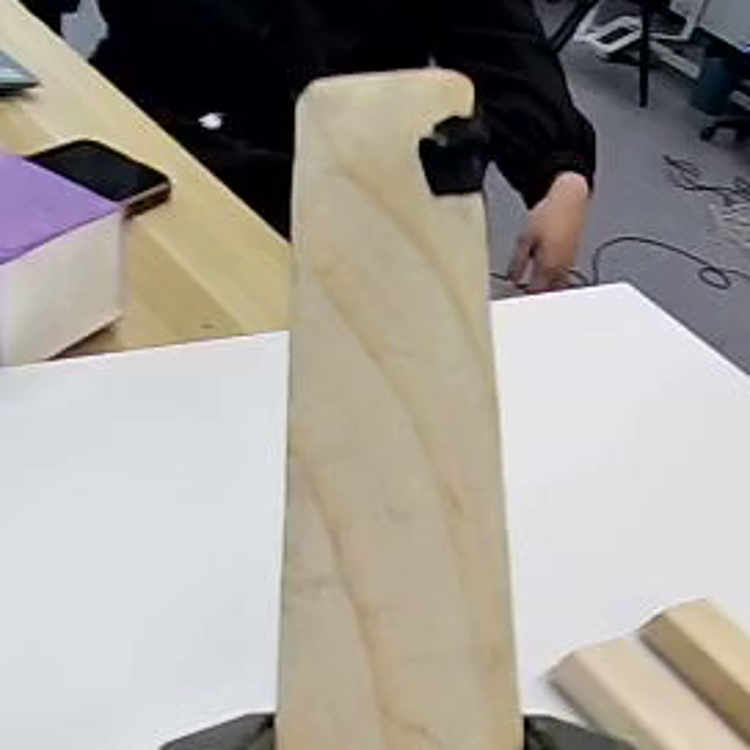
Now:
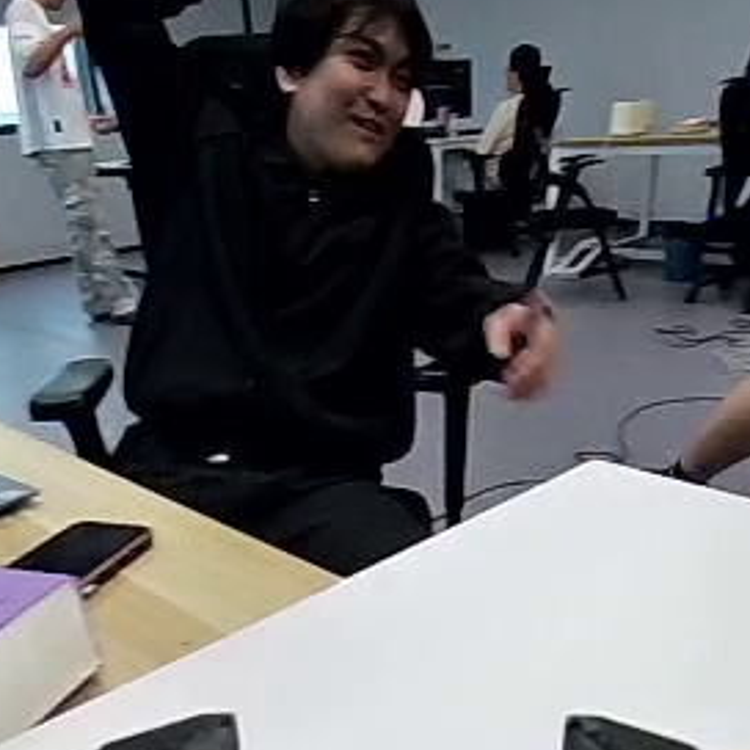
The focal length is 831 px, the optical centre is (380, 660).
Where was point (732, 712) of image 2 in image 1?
[684, 553]
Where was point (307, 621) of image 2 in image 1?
hidden
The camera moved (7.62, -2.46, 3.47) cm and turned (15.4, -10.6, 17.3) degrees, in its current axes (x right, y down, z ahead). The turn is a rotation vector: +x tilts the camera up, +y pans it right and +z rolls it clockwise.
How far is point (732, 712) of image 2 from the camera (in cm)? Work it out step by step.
In image 1: (684, 553)
Lens distortion: small
With the camera's turn undone = (684, 553) rotated by (-15.4, 10.6, -17.3) degrees = (850, 659)
Disparity in x = 850 − 732 = 118 px
Pixels from centre = 850 − 380 = 470 px
Depth = (focal length × move right − pixels from centre × move ahead) ÷ disparity = (831 × 7.62 − 470 × 3.47) ÷ 118 = (6332.22 − 1630.9) ÷ 118 = 4701.32 ÷ 118 = 39.8 cm
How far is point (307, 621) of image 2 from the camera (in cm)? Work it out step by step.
In image 1: hidden, so can't triangulate
Estimated depth ≈ 48.0 cm
